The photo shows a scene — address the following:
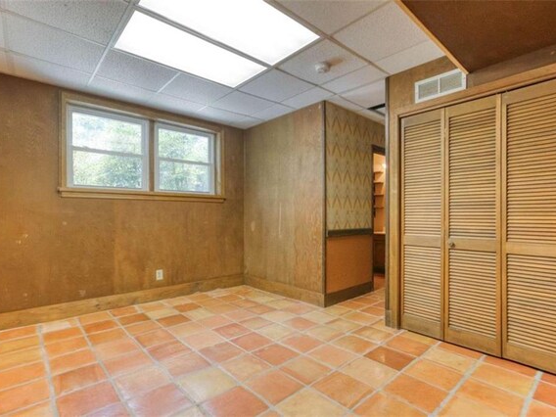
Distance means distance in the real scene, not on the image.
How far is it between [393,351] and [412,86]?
2.48 meters

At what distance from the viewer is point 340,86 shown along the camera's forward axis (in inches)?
132

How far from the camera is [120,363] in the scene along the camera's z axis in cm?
226

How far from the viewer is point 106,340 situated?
2.69m

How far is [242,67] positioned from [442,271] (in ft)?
8.90

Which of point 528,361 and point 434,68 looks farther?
point 434,68

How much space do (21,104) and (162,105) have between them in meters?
1.47

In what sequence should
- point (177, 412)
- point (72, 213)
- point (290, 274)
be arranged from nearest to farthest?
1. point (177, 412)
2. point (72, 213)
3. point (290, 274)

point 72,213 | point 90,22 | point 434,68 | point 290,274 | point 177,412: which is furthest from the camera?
point 290,274

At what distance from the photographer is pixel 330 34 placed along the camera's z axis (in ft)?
7.84

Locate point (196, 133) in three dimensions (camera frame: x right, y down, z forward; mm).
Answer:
(-1270, -1159, 4514)

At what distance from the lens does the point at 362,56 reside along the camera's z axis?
2.72m

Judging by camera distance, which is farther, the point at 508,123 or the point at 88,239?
the point at 88,239

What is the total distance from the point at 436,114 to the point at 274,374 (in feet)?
8.52

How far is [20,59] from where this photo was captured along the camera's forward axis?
264cm

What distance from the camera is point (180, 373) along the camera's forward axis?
2.13 m

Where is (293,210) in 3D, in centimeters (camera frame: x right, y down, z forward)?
(21, 4, 417)

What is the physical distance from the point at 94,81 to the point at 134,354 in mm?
2809

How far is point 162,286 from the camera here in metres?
4.03

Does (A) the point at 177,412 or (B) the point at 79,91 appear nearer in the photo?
(A) the point at 177,412

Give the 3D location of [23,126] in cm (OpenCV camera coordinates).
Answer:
(-271, -87, 305)

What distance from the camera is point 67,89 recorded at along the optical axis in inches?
130

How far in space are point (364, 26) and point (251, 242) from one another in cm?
340
